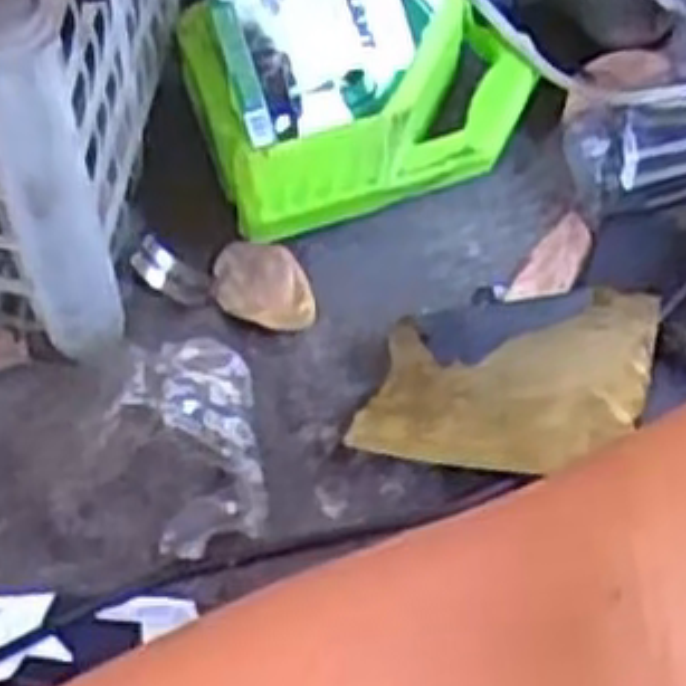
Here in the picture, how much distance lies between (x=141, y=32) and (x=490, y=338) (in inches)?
8.78

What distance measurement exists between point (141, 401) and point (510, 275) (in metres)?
0.211

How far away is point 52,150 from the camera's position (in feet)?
1.976

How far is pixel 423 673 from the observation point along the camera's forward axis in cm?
27.3

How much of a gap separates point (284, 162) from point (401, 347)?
0.370ft

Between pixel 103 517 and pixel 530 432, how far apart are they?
21.1cm

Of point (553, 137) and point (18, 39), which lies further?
point (553, 137)

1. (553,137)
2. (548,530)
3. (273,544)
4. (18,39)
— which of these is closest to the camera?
(548,530)

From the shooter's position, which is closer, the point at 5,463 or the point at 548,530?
the point at 548,530

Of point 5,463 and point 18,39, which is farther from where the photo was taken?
point 5,463

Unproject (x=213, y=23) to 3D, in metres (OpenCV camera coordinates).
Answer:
(-0.065, -0.160, 0.753)

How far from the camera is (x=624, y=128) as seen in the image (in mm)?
786

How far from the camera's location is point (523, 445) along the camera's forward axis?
2.422 ft

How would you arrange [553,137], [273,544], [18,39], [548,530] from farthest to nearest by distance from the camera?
[553,137] → [273,544] → [18,39] → [548,530]

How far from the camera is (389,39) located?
0.749m

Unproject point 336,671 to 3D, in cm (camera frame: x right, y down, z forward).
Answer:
(-0.1, 5.9, 27.7)

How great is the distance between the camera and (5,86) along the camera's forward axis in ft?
1.799

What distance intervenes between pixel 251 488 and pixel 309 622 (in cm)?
44.1

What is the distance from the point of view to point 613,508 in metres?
0.295

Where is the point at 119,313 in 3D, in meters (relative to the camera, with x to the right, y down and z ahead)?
(-0.110, -0.015, 0.750)

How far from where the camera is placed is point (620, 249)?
0.792m

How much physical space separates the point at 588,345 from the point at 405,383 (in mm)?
94

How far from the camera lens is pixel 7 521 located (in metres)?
0.741
